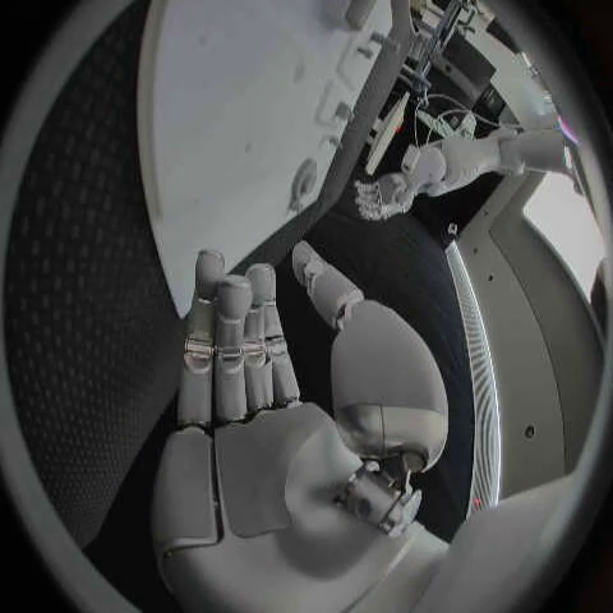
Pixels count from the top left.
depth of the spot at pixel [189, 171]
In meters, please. Roughly 0.088 meters.
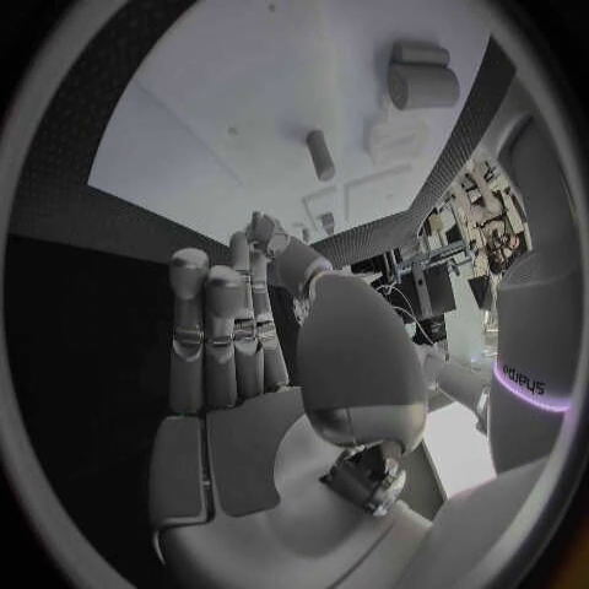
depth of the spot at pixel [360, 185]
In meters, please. Roughly 0.215 meters.
